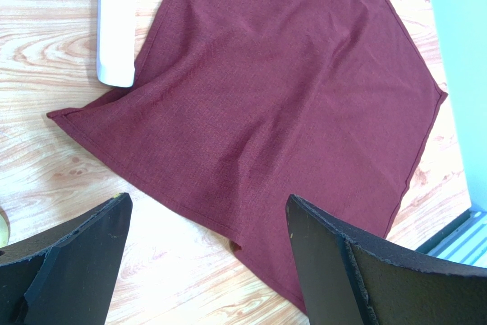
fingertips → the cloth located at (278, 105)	24.7 centimeters
